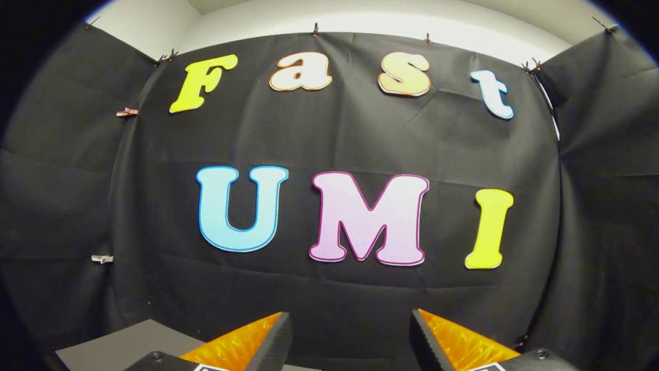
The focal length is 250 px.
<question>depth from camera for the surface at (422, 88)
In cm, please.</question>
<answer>61.1 cm</answer>
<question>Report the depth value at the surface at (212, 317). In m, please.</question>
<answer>0.565 m</answer>
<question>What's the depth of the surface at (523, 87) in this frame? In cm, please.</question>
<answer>58.8 cm</answer>
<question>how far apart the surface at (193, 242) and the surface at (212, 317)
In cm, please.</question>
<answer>26.0 cm</answer>
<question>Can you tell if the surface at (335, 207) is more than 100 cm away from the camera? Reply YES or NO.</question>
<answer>NO</answer>
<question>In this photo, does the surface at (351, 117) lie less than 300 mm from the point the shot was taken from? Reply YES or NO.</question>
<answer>NO</answer>
